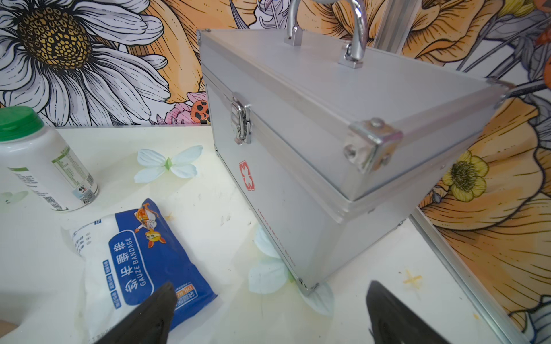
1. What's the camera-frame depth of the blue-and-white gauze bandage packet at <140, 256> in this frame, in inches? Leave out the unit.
6.7
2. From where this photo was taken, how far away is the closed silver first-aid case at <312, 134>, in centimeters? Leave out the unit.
10.5
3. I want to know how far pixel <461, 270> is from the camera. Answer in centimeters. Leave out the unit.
21.6
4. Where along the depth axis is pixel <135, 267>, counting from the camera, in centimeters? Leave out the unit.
16.4
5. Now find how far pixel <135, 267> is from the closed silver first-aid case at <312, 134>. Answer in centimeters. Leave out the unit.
17.6
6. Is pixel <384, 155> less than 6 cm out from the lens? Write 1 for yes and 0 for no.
0
